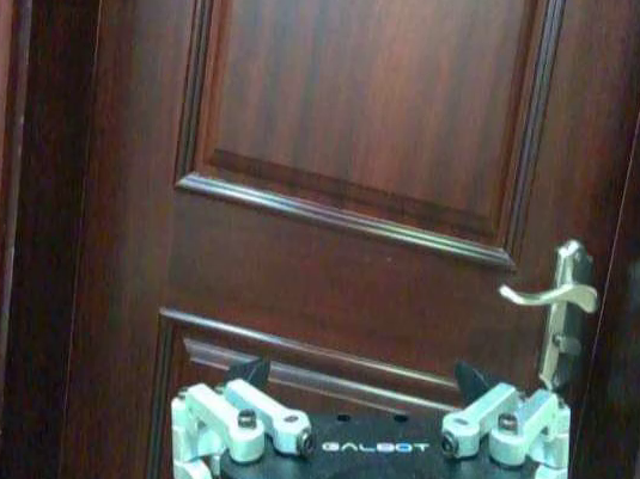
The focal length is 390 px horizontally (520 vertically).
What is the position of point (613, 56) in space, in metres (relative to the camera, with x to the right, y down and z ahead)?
(0.361, -0.169, 0.455)

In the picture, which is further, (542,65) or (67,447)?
(67,447)

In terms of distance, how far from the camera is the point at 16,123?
1.384 ft

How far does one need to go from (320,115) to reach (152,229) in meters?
0.24

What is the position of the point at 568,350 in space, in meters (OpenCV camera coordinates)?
(0.307, 0.103, 0.459)

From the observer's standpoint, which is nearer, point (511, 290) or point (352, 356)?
point (511, 290)

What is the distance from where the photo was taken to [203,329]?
523mm

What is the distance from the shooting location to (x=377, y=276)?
1.636 feet

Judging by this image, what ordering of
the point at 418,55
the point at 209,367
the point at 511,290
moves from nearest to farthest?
1. the point at 511,290
2. the point at 418,55
3. the point at 209,367

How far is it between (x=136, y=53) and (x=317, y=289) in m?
0.32

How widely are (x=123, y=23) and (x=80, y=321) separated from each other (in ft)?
0.97

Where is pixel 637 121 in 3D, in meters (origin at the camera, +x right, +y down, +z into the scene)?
(0.393, -0.110, 0.456)

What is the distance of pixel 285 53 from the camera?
1.617 ft

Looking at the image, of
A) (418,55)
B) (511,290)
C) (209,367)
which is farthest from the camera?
(209,367)

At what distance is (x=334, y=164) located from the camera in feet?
1.63

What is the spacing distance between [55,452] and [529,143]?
683mm

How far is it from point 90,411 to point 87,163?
25.0 cm

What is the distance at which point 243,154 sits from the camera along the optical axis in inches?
19.88

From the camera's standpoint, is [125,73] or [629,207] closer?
[629,207]

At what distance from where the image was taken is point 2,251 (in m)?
0.43

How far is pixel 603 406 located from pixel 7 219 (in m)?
0.69

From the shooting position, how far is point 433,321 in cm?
49.5

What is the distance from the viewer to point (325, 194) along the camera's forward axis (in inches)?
19.64
